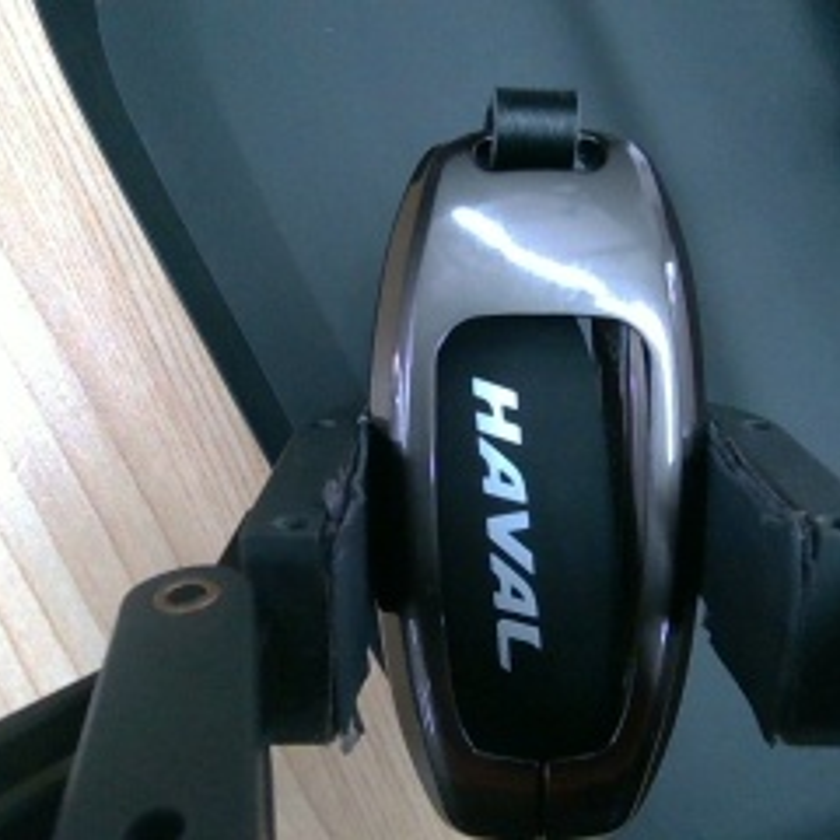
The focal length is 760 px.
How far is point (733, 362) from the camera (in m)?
0.167
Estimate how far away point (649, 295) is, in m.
0.076
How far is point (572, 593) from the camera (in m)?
0.081
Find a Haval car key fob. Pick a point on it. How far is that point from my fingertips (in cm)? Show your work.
Where the fingertips would meet: pixel (527, 463), depth ≈ 11.2 cm
Haval car key fob: pixel (533, 358), depth ≈ 7.8 cm
Ahead = object depth - fingertip depth = 7.8 - 11.2 = -3.4 cm
Right of the fingertips ≈ -0.2 cm
Down from the fingertips ≈ -1.3 cm
Straight-line distance = sqrt(ahead^2 + right^2 + down^2) = sqrt((-3.4)^2 + (-0.2)^2 + (-1.3)^2) = 3.6 cm
